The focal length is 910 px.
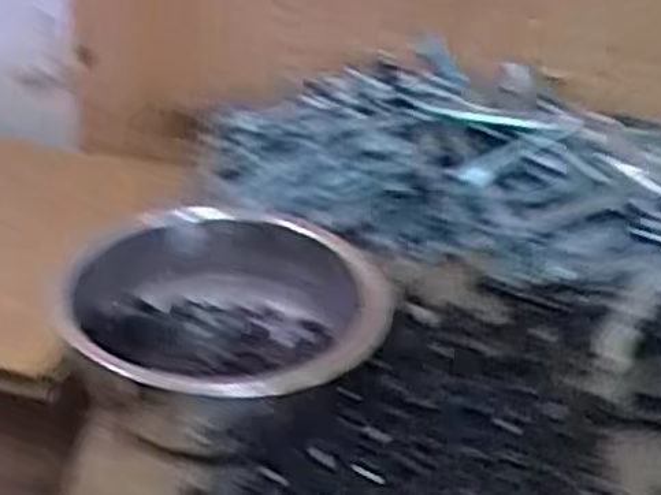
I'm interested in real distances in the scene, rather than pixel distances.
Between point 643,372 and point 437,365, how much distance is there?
0.458ft

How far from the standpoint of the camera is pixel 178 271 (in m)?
0.556

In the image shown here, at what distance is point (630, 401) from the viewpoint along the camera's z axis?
21.04 inches

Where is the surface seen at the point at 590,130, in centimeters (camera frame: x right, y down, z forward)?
(22.2, -10.0, 77.2)

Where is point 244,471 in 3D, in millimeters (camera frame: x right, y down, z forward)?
(-43, 111, 451)

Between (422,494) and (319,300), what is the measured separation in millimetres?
151

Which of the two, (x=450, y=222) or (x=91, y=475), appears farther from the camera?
(x=450, y=222)

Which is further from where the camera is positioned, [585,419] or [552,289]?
[552,289]

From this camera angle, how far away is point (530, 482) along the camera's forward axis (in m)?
0.458

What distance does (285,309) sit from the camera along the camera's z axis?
55.8 cm

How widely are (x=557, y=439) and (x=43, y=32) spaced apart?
1.917ft

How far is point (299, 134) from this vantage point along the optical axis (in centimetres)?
72.1

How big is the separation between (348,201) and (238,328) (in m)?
0.177

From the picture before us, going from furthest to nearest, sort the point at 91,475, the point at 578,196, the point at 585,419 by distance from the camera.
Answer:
1. the point at 578,196
2. the point at 585,419
3. the point at 91,475

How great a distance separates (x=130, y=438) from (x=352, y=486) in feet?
0.380

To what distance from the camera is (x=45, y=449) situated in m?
0.623

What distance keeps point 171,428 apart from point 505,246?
0.326 metres

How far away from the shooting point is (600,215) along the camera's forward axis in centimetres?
69.7

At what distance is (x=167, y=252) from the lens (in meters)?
0.550

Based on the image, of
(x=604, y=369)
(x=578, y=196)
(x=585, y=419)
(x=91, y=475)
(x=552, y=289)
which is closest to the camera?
(x=91, y=475)

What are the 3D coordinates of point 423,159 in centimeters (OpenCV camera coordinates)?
(7.2, -6.8, 70.0)

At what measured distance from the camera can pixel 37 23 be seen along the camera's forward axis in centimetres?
81.4

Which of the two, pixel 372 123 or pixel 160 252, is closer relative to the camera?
pixel 160 252
